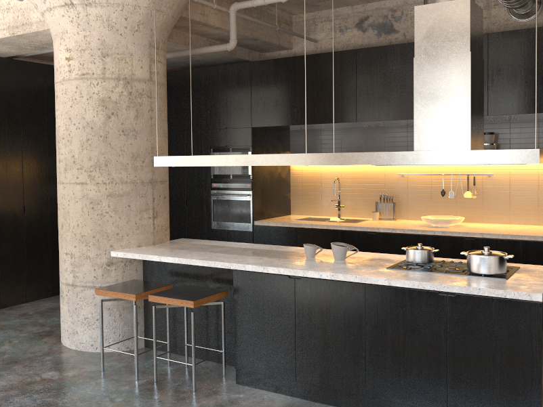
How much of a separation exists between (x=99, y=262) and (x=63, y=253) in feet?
1.45

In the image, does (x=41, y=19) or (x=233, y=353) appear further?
(x=41, y=19)

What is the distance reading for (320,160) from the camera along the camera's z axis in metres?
4.45

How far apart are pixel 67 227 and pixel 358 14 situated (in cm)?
476

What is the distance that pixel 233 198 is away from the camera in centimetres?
796

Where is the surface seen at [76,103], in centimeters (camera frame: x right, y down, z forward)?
(-178, -91, 540)

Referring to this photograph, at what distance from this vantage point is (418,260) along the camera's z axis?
447 cm

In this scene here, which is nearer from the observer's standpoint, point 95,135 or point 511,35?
point 95,135

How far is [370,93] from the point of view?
6.88 metres

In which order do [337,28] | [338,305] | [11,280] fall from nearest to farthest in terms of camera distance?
1. [338,305]
2. [11,280]
3. [337,28]

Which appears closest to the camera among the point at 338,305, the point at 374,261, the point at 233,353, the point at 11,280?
the point at 338,305

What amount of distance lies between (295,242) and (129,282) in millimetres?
2788

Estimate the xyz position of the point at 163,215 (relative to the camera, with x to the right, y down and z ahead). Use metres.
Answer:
(-1.05, 0.12, 5.81)

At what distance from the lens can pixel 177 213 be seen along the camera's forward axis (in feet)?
27.8

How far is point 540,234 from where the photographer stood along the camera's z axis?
6.21m

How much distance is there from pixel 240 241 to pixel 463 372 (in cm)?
447

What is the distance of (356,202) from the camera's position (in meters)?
8.15

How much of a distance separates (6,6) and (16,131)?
181 centimetres

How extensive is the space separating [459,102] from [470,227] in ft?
10.7

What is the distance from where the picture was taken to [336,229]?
285 inches

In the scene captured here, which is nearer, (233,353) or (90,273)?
(233,353)

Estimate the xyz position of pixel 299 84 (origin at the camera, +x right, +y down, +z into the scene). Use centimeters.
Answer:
(35, -145, 734)

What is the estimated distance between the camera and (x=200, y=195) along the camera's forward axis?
8246 mm
